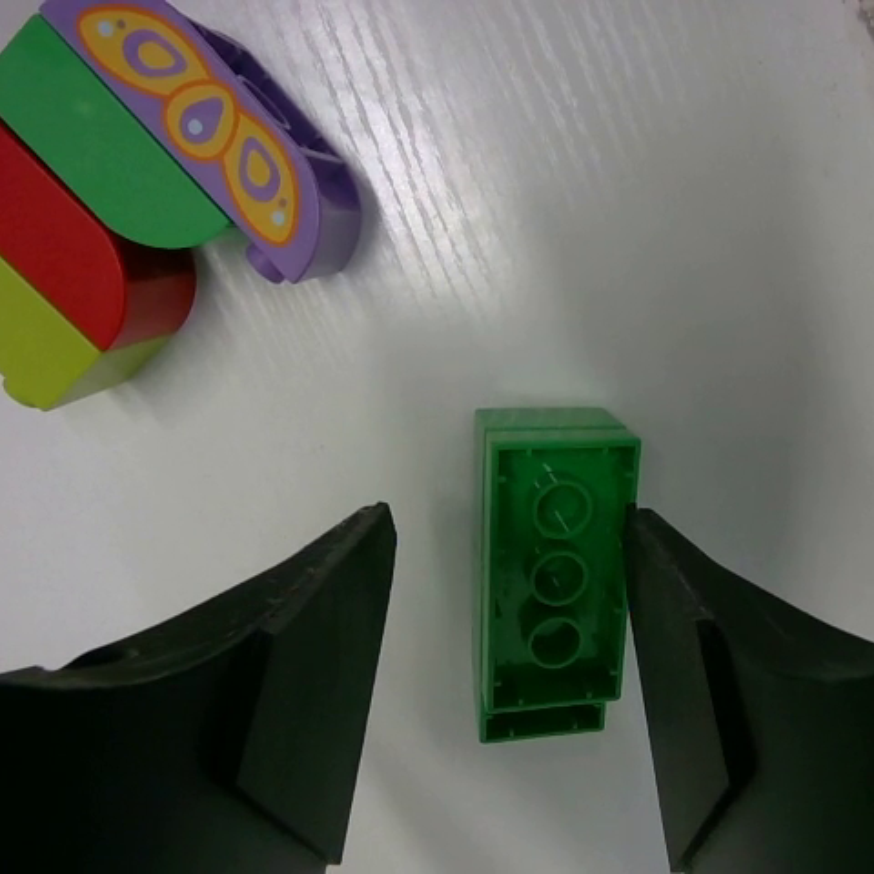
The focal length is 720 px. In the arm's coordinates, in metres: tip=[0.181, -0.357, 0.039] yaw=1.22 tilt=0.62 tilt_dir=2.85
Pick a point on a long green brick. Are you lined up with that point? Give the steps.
Long green brick: at (558, 490)
Spot straight below the gripper: (506, 524)
Gap right in the image ≈ 0.011 m
Gap up in the image ≈ 0.007 m
Image right, in the arm's axes = (cos(yaw), sin(yaw)) = (cos(1.22), sin(1.22)) = (0.344, 0.939)
Image up, in the arm's axes = (-sin(yaw), cos(yaw)) = (-0.939, 0.344)
Move = gap right · image right + gap up · image up = 0.011 · (0.344, 0.939) + 0.007 · (-0.939, 0.344) = (-0.003, 0.013) m
New position = tip + move = (0.181, -0.357) + (-0.003, 0.013) = (0.178, -0.344) m
Distance to move = √((-0.003)² + 0.013²) = 0.013 m
Lined up (within 0.02 m)? 0.013 < 0.02, so yes
